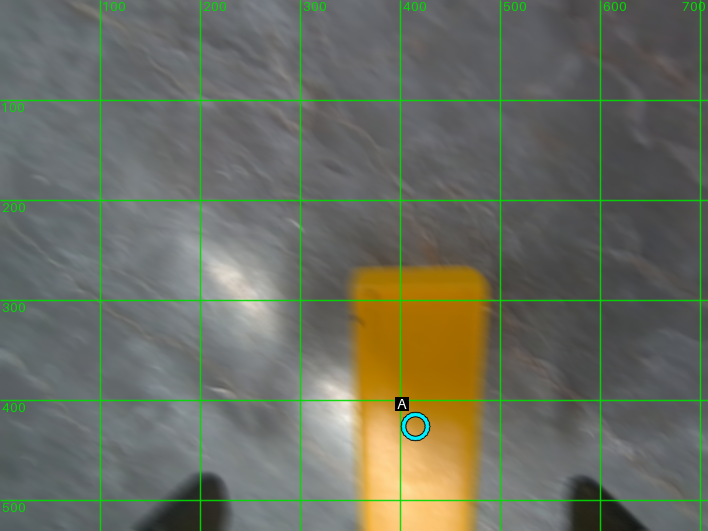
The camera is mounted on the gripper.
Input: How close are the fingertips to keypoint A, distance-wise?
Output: approx 20 millimeters
